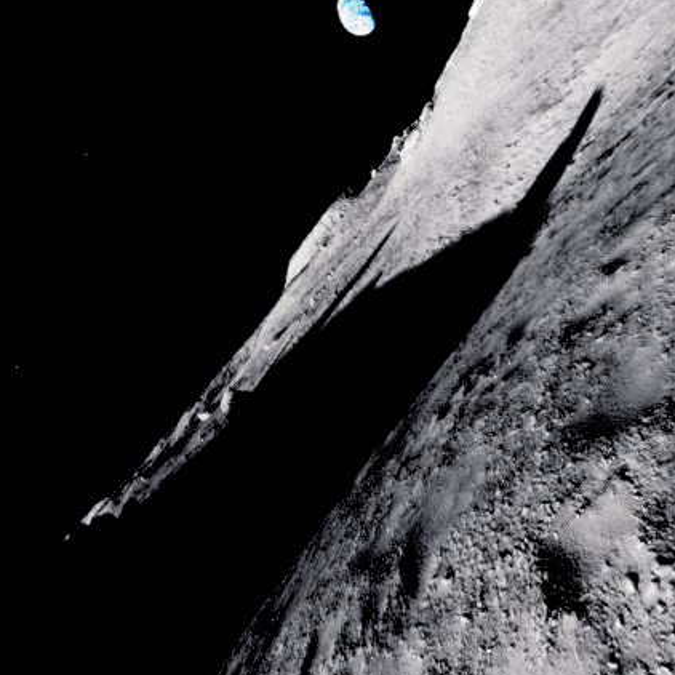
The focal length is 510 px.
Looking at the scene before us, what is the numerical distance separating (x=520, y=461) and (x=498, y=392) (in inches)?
88.7

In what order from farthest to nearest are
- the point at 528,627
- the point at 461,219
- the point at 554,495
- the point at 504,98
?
the point at 504,98 > the point at 461,219 > the point at 554,495 > the point at 528,627

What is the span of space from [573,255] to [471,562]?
637 centimetres

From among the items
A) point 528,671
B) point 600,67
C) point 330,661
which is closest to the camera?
point 528,671

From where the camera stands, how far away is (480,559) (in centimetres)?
424

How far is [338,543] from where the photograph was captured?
30.0 ft

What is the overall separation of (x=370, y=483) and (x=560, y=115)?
31.7 meters

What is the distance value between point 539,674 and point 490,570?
105 cm

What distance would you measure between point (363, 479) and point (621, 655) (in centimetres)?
929

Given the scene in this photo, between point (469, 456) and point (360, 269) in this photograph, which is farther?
point (360, 269)

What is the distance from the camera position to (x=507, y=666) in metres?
3.26

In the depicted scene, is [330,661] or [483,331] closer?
[330,661]

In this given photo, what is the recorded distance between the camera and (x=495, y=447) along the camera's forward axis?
553 centimetres

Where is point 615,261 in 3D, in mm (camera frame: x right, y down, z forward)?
(3487, -958, 6025)

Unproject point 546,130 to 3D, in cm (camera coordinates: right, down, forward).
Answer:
(1486, -1467, 3343)

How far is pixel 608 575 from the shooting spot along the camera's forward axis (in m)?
2.89

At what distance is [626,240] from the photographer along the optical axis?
20.1 ft

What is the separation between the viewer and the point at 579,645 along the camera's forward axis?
2824 mm

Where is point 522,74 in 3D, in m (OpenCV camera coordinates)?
(19.10, -27.04, 48.07)

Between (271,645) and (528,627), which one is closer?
(528,627)

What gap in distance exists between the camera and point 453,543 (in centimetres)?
484

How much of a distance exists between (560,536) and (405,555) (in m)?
2.53

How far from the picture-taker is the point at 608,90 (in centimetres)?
2536
